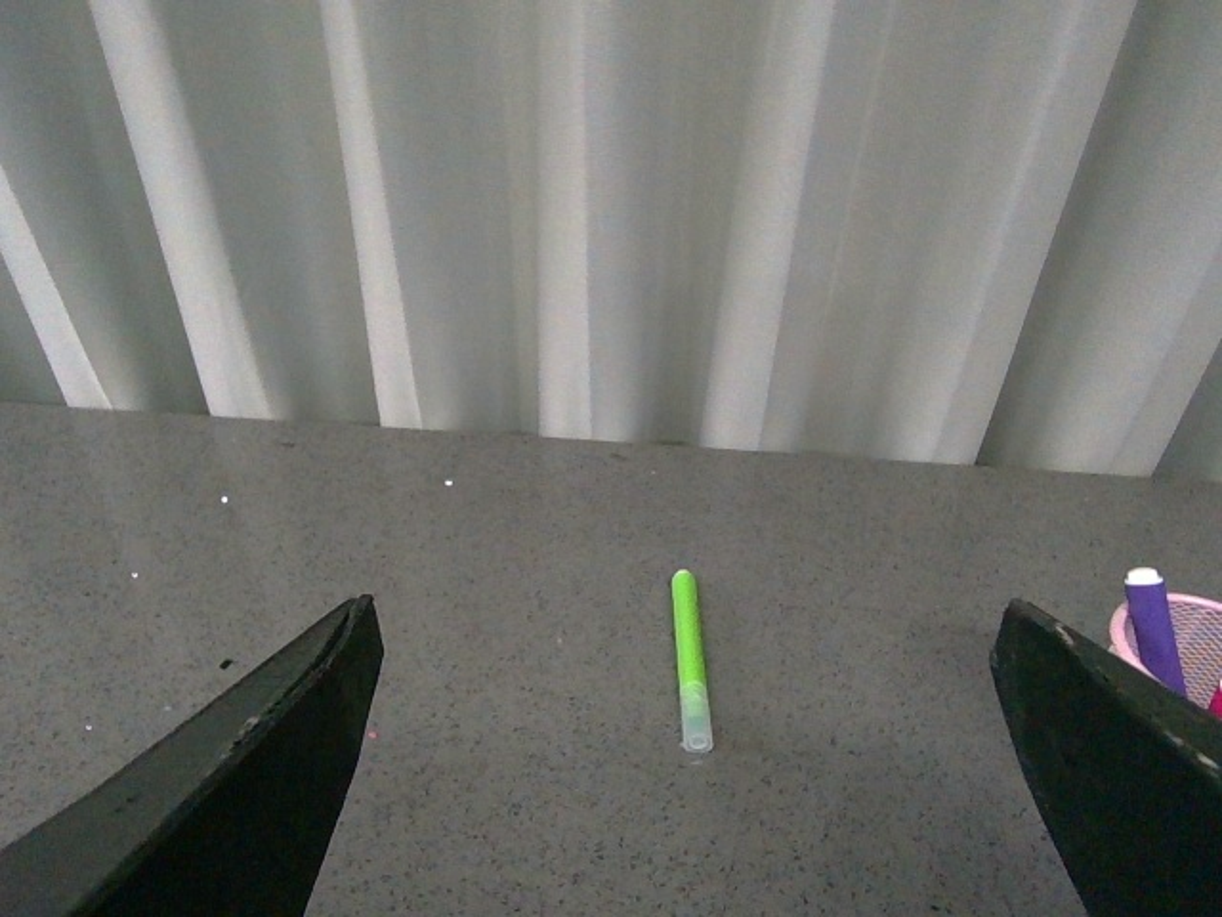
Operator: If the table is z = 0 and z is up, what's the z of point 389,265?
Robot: Around 15.5 centimetres.
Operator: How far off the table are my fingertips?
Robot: Around 26.5 centimetres.
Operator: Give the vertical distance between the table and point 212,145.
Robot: Around 23.4 centimetres.
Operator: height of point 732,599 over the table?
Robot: Around 0.0 centimetres.
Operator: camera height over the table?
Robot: Around 33.7 centimetres.
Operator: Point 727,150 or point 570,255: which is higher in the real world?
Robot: Point 727,150.
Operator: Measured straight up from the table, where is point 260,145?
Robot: Around 23.1 centimetres.
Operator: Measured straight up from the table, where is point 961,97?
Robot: Around 28.9 centimetres.
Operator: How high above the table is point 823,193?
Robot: Around 22.3 centimetres.
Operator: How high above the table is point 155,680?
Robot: Around 0.0 centimetres.
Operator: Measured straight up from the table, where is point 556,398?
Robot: Around 3.8 centimetres.
